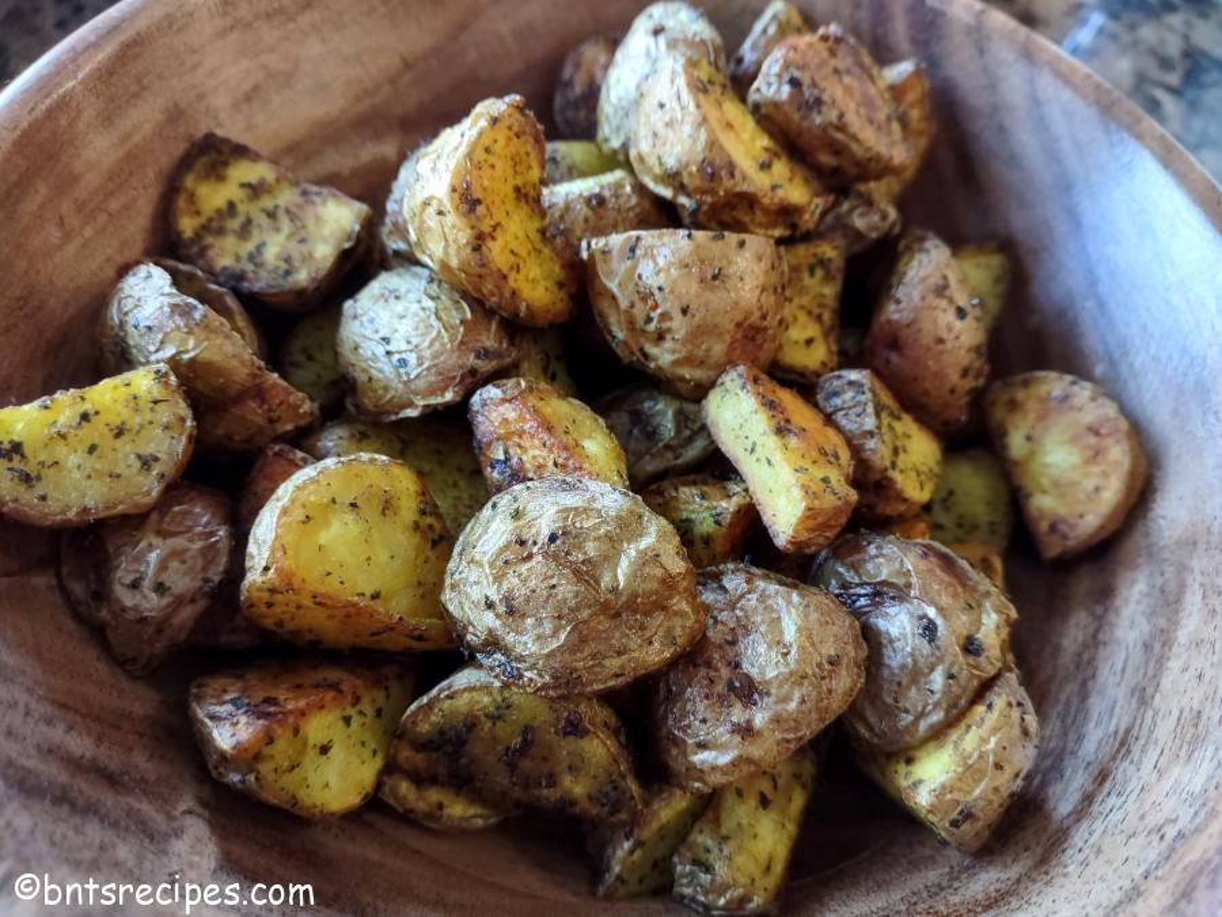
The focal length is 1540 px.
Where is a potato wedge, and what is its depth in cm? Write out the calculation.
Position in the image: (516, 747)
Edge pixels: (399, 723), (636, 780)
Size in pixels = √((636 − 399)² + (780 − 723)²) = 244 px
Real size ≈ 4.1 cm
Depth = focal length × real size ÷ size in pixels = 1540 × 4.1 ÷ 244 = 25.9 cm
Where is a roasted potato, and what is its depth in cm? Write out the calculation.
Position in the image: (572, 588)
Edge pixels: (447, 572), (699, 605)
Size in pixels = √((699 − 447)² + (605 − 572)²) = 254 px
Real size ≈ 4.1 cm
Depth = focal length × real size ÷ size in pixels = 1540 × 4.1 ÷ 254 = 24.9 cm
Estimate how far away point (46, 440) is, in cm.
25.1
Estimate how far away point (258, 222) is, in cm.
29.1
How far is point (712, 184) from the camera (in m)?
0.284
